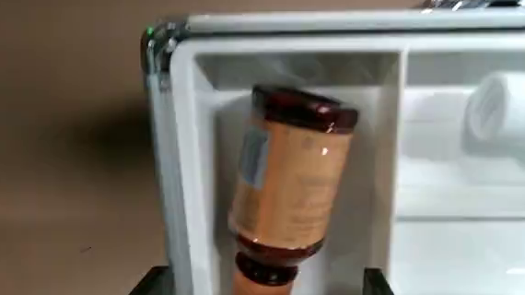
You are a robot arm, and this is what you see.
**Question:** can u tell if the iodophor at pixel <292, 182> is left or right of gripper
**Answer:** Right.

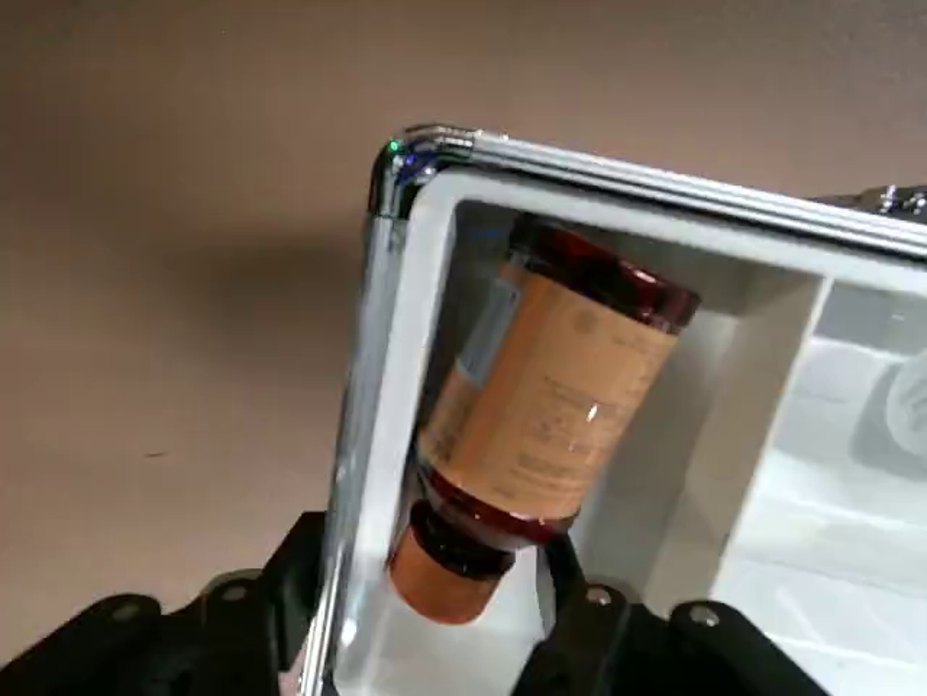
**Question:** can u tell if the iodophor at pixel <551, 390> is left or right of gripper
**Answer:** Right.

